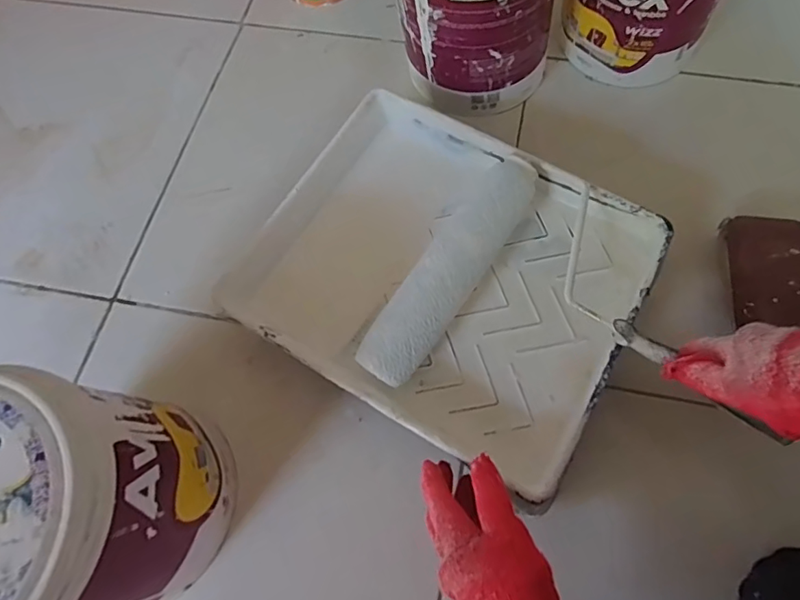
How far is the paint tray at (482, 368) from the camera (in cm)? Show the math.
Endpoints: (269, 217), (608, 377)
Physical size ≈ 37.3 cm
Apparent size = √((608 − 269)² + (377 − 217)²) = 375 px
Focal length ≈ 520 px
Distance from the camera = focal length × physical size ÷ apparent size = 520 × 37.3 ÷ 375 = 51.7 cm
